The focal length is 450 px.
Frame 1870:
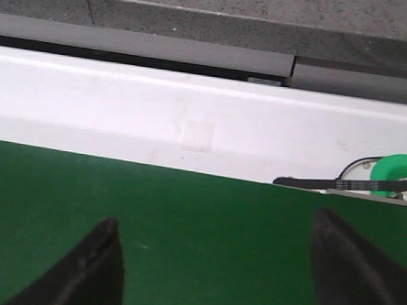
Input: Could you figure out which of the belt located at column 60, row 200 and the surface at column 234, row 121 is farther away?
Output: the surface at column 234, row 121
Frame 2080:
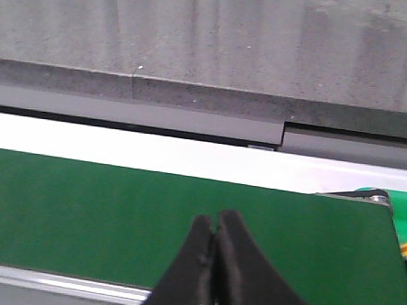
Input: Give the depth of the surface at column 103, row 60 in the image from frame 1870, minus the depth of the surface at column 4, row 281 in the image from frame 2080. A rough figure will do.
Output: 5 inches
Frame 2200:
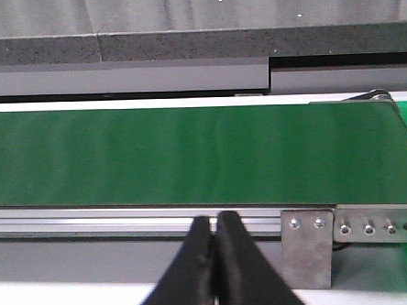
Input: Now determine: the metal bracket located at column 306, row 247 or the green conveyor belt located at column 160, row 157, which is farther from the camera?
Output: the green conveyor belt
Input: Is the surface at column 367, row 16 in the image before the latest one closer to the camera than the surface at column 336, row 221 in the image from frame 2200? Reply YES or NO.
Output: NO
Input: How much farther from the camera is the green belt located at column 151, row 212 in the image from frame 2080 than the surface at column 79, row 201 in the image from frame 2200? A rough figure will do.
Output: 5 inches
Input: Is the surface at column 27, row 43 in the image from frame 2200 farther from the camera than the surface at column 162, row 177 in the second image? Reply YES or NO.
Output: YES
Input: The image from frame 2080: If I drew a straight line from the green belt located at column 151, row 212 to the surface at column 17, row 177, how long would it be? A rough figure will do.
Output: approx. 6 inches
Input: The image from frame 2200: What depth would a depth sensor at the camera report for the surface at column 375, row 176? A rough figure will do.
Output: approx. 12 inches
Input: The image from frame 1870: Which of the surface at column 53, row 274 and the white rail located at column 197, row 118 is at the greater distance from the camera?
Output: the white rail located at column 197, row 118
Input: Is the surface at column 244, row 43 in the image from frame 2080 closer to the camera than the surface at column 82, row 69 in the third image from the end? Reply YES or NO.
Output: NO
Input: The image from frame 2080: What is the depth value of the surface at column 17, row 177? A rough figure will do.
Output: approx. 18 inches
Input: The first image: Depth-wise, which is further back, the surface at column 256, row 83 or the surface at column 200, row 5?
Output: the surface at column 256, row 83
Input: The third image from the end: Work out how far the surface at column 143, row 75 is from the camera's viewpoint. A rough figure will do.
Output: approx. 20 inches
